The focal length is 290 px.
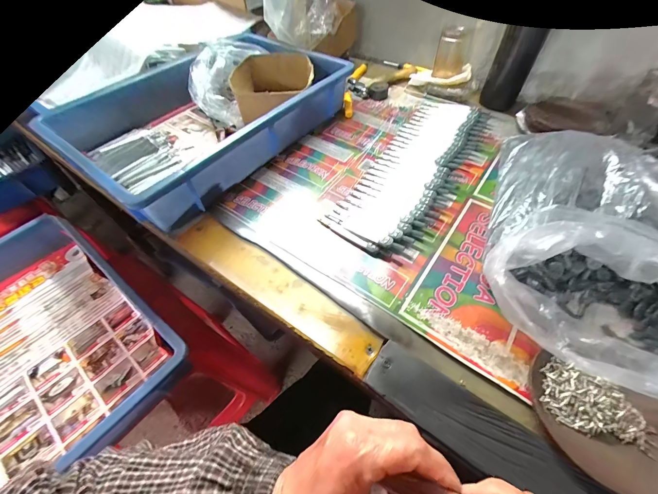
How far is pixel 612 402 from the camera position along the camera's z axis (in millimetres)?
243

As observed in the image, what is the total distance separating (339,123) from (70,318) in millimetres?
581

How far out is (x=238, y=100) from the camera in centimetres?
45.3

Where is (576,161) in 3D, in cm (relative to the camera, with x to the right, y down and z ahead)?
(28.7, -9.9, 33.3)

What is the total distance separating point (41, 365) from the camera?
44.7 centimetres

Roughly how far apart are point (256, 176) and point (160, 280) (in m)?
0.93

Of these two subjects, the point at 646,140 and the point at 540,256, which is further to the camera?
the point at 646,140

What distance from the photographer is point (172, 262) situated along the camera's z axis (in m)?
1.12

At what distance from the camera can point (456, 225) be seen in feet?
1.26

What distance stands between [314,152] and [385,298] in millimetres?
278

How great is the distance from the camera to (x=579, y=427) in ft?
0.78

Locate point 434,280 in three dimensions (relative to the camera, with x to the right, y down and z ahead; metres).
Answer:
(0.124, 0.039, 0.337)

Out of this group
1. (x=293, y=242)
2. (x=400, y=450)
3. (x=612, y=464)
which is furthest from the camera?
(x=293, y=242)

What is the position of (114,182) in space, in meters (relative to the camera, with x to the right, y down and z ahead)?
(-0.316, -0.096, 0.424)

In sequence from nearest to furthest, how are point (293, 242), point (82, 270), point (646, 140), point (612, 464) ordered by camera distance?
point (612, 464), point (293, 242), point (646, 140), point (82, 270)

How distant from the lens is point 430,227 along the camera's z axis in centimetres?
38.2

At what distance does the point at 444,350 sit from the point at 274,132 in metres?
0.37

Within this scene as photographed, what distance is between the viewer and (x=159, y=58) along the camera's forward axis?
0.51 m

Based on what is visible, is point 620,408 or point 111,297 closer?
point 620,408

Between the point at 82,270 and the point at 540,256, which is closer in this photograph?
the point at 540,256

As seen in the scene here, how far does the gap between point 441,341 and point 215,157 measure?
33.8 cm

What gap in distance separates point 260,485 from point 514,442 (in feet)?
0.67

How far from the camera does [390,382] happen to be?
264 millimetres
